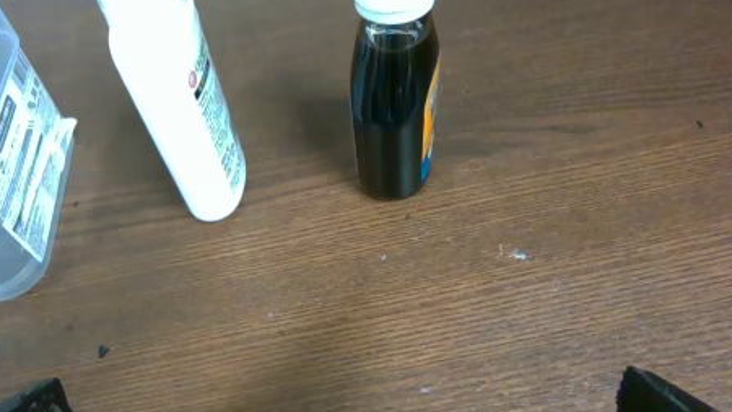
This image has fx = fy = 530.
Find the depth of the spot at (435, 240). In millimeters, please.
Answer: Roughly 239 millimeters
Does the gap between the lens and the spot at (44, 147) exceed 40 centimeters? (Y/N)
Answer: N
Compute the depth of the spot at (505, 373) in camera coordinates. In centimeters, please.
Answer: Roughly 20.2 centimeters
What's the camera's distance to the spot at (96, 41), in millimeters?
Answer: Roughly 350 millimeters
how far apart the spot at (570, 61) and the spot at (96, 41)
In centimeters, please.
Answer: Roughly 30.4 centimeters
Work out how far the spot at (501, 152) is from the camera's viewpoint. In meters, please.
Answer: Roughly 0.269 meters
